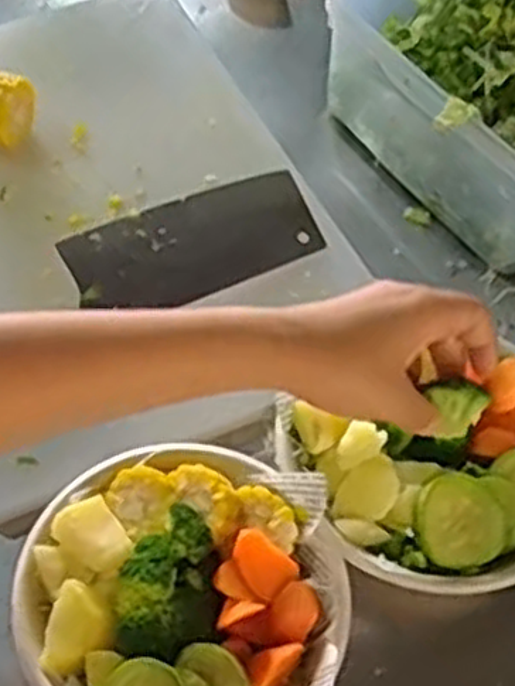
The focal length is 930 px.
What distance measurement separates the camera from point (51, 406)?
37.5cm

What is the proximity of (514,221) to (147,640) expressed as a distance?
1.228ft

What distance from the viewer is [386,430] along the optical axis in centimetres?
56.5

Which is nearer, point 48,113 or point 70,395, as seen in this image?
point 70,395

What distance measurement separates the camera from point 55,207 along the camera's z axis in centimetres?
68.5

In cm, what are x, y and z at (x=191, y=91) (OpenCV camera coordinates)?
(-5.4, -20.1, 75.6)

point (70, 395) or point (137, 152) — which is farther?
point (137, 152)

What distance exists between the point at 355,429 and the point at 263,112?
33.2 centimetres

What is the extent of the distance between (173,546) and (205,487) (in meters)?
0.04

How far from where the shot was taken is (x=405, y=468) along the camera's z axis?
1.813 ft

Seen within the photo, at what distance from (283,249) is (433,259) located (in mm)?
114

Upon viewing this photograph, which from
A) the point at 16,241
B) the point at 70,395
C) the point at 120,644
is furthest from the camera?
the point at 16,241

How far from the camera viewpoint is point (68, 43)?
77.5 centimetres

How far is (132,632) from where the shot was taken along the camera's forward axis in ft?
1.62

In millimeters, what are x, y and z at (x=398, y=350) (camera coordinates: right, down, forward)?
(65, 4, 449)

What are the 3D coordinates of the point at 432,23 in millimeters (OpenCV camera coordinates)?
(130, -241, 740)

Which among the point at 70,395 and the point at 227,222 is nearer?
the point at 70,395

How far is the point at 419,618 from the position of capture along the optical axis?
60.5cm

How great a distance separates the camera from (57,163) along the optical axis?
702 millimetres

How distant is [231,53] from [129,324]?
48.5 cm

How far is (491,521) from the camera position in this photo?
21.24 inches

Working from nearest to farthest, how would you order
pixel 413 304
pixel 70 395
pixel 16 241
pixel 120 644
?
pixel 70 395
pixel 413 304
pixel 120 644
pixel 16 241

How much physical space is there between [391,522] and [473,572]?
5.3 cm
